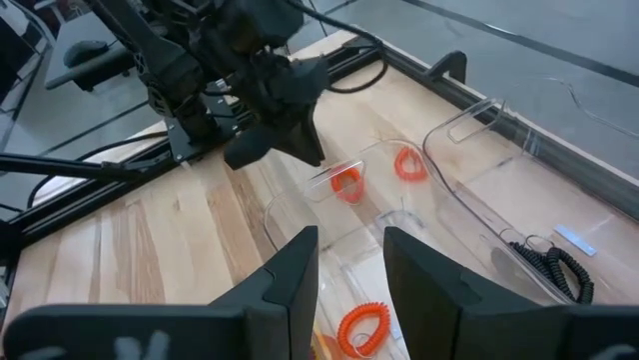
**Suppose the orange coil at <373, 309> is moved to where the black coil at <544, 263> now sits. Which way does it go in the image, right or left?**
right

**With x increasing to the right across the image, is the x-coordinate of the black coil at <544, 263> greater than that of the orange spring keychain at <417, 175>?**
yes

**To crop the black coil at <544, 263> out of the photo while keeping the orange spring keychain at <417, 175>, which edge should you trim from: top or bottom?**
bottom

